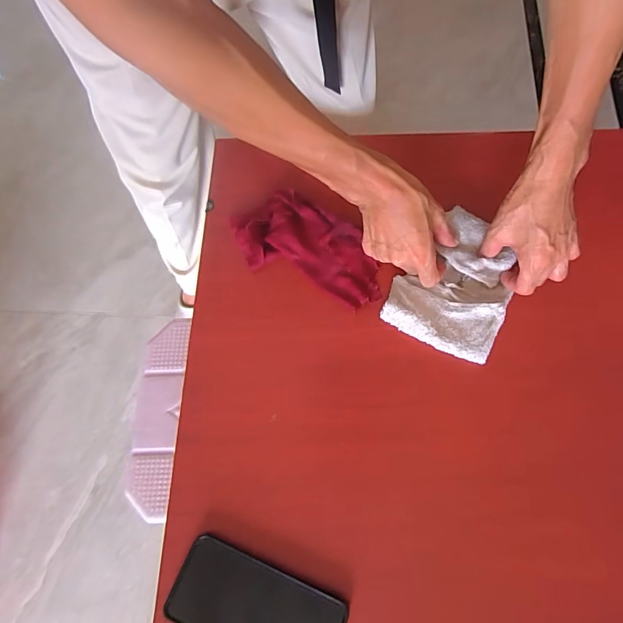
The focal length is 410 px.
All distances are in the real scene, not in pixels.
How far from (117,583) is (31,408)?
0.474 m

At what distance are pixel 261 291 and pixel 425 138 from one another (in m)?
0.350

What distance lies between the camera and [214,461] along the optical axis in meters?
0.465

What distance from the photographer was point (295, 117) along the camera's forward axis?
14.19 inches

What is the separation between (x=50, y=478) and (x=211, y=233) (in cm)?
82.4

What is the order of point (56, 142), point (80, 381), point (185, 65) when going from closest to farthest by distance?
point (185, 65)
point (80, 381)
point (56, 142)

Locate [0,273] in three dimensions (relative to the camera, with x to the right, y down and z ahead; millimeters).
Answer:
(-853, -105, 1231)

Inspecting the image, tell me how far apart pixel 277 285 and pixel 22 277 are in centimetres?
99.7

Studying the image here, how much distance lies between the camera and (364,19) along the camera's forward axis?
1.871 ft

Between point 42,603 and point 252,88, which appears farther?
point 42,603

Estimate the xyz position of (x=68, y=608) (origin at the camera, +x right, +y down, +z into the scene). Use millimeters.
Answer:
(-505, 625, 922)

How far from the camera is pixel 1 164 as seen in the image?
137.2 cm

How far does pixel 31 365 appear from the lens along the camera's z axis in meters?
1.140

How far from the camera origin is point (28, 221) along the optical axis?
1289mm

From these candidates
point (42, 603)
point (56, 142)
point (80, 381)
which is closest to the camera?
point (42, 603)

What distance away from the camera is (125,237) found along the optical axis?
4.133 ft

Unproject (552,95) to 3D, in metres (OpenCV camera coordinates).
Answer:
(0.220, -0.197, 0.350)

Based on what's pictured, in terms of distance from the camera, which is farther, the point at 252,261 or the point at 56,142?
the point at 56,142

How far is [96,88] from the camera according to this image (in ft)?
1.970

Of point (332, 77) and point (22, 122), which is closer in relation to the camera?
point (332, 77)

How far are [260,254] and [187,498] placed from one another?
0.295 metres

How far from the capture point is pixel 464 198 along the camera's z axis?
0.582m

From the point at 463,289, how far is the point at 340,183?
0.204 m
